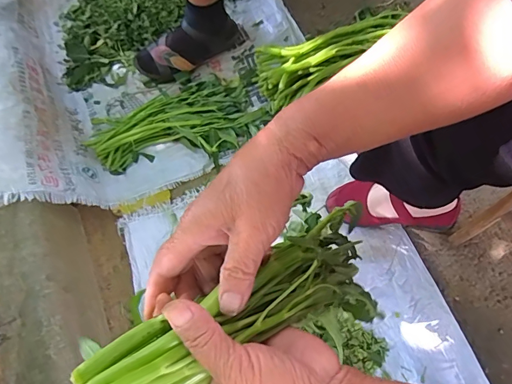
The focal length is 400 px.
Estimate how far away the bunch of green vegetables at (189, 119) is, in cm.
83.6
